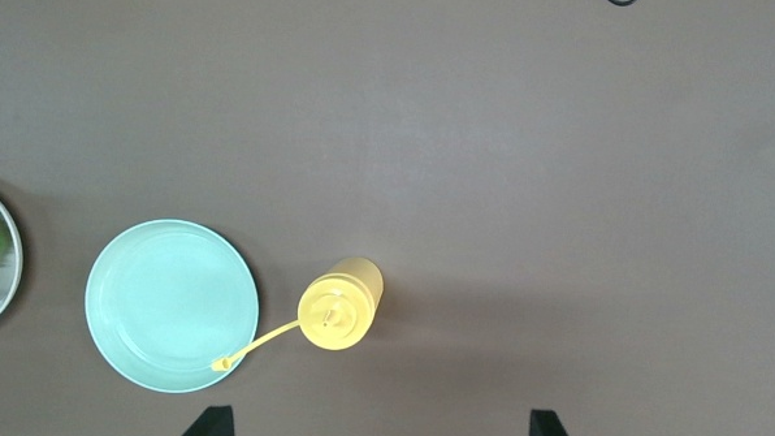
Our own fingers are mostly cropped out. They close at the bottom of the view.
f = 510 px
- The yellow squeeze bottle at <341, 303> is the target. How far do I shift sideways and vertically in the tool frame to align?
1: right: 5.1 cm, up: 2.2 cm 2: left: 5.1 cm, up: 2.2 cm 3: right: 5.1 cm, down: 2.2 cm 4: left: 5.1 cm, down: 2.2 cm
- 4: left: 5.1 cm, down: 2.2 cm
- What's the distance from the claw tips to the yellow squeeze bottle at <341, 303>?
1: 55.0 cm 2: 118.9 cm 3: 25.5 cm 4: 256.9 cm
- 3: 25.5 cm
